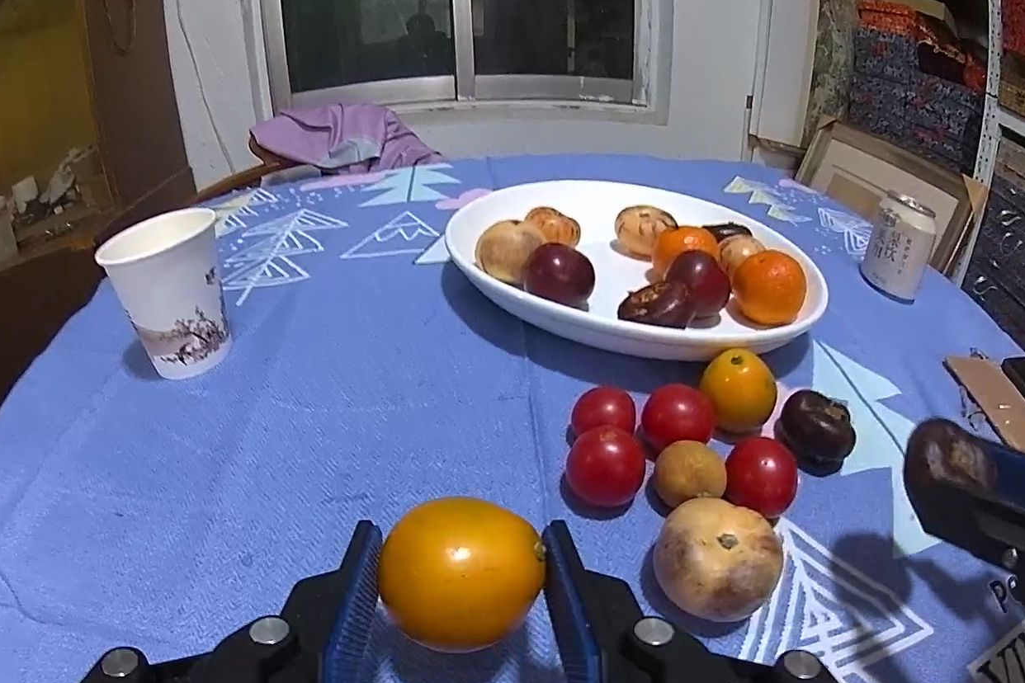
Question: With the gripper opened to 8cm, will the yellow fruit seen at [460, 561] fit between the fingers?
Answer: yes

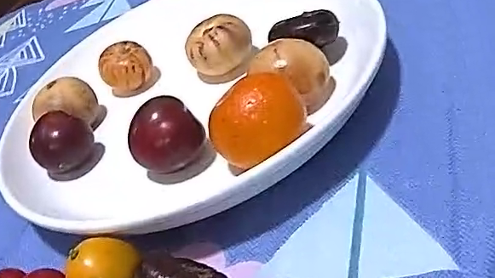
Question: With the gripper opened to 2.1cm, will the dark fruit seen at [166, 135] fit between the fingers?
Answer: no

